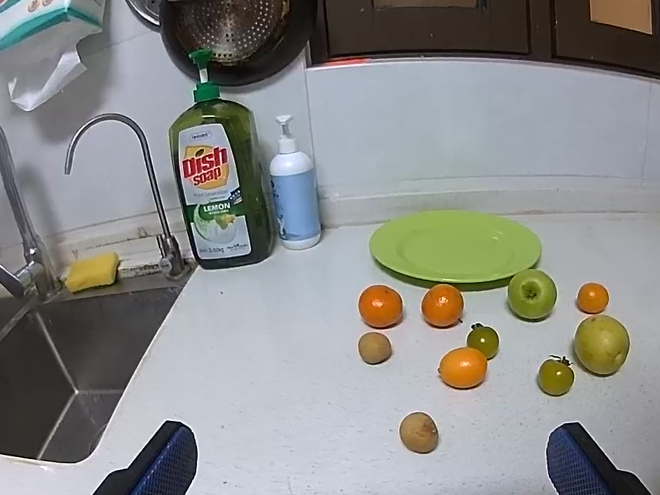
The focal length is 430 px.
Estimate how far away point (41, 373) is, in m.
0.566
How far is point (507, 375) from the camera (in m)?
0.344
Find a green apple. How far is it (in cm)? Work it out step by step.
Location: (531, 293)
Edges: (532, 269), (532, 321)
Size in pixels = 321 − 269 = 52 px
Actual size ≈ 5.0 cm
Distance = focal length × actual size ÷ size in pixels = 430 × 5.0 ÷ 52 = 41.3 cm
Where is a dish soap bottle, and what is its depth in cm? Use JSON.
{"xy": [218, 188], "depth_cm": 49.6}
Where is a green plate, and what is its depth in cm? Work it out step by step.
Location: (455, 250)
Edges: (369, 241), (540, 257)
Size in pixels = √((540 − 369)² + (257 − 241)²) = 172 px
Actual size ≈ 21.8 cm
Distance = focal length × actual size ÷ size in pixels = 430 × 21.8 ÷ 172 = 54.5 cm
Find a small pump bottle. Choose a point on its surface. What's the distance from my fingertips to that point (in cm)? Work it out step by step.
Where the fingertips would meet: at (371, 415), depth ≈ 13.1 cm
Small pump bottle: at (294, 198), depth ≈ 54.9 cm
Forward = object depth − fingertip depth = 54.9 − 13.1 = 41.8 cm
Right of the fingertips ≈ -10.3 cm
Down from the fingertips ≈ -17.6 cm
Straight-line distance = √(forward² + right² + down²) = √(41.8² + (-10.3)² + (-17.6)²) = 46.5 cm
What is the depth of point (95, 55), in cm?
48.0
